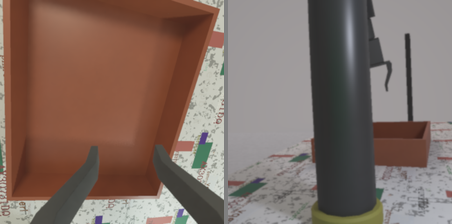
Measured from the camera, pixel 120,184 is 11.0 inches away.
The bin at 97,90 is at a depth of 9.7 inches.
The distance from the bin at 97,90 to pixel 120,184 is 7.2 inches.
